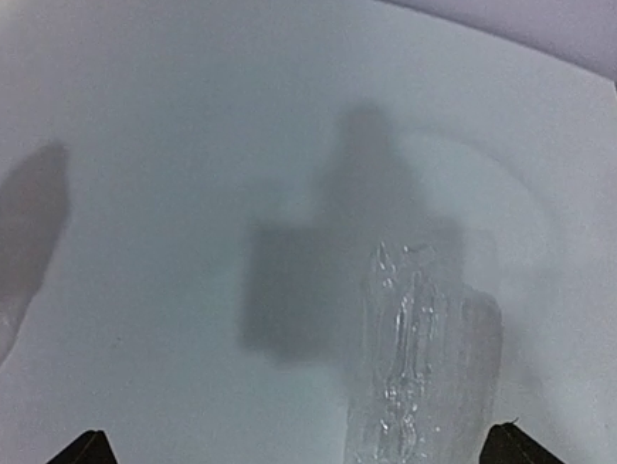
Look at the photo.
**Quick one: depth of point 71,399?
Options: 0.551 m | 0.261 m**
0.261 m

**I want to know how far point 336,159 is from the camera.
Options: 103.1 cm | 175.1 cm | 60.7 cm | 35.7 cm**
35.7 cm

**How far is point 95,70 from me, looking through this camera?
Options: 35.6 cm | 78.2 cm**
35.6 cm

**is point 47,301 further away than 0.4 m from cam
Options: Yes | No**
No

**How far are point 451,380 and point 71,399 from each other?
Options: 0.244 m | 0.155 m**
0.244 m

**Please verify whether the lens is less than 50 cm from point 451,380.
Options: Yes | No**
Yes

